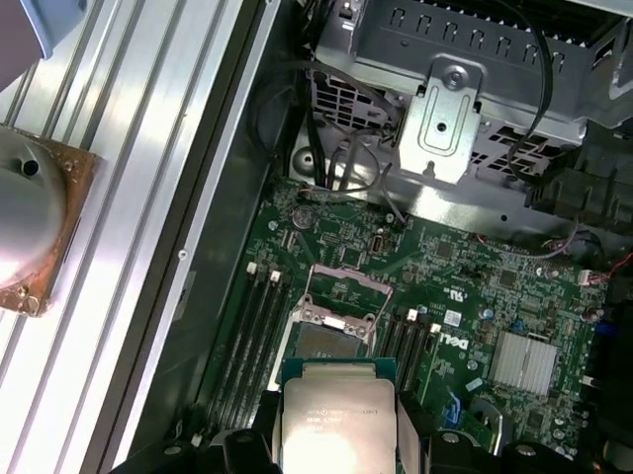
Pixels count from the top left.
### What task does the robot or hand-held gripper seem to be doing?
It seems to be installing or removing a processor at the socket inside a computer.

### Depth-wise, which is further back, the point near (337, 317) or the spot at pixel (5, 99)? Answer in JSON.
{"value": "spot at pixel (5, 99)"}

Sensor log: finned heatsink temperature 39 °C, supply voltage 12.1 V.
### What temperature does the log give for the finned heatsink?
The log gives the finned heatsink's temperature as 39 °C.

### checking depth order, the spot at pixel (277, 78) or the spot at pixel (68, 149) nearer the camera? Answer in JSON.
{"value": "spot at pixel (277, 78)"}

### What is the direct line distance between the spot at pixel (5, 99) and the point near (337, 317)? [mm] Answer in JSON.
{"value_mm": 377}

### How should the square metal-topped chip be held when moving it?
Gently, by its edges

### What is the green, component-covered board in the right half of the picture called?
Motherboard

